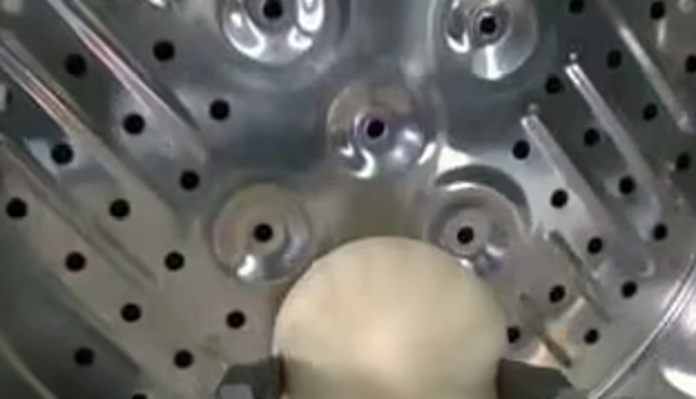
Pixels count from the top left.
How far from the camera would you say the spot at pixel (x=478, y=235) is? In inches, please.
Roughly 10.4 in.
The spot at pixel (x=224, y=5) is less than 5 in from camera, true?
no
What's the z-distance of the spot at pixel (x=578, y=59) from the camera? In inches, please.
Roughly 10.2 in from the viewpoint.
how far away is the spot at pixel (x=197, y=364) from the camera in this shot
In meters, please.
It's about 0.266 m away.
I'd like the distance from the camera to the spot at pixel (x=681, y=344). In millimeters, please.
272 mm from the camera.
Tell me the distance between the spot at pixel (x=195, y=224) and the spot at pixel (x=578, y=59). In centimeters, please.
~14.4 cm
